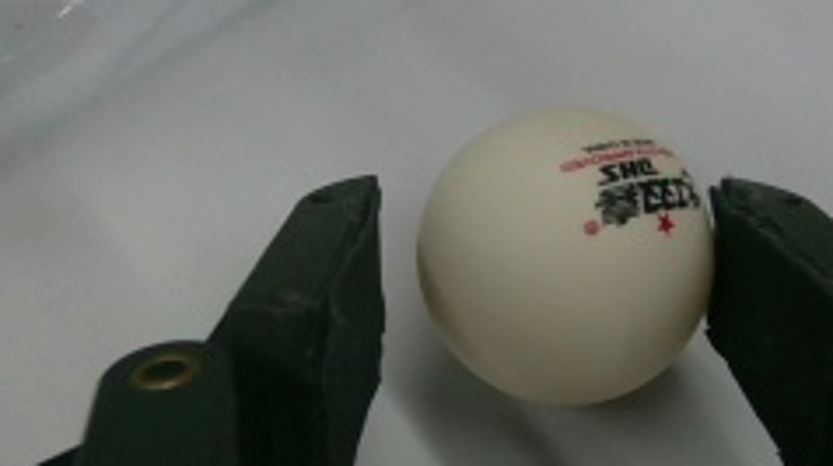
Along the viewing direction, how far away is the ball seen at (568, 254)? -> 7.6cm
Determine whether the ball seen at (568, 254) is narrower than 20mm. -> No
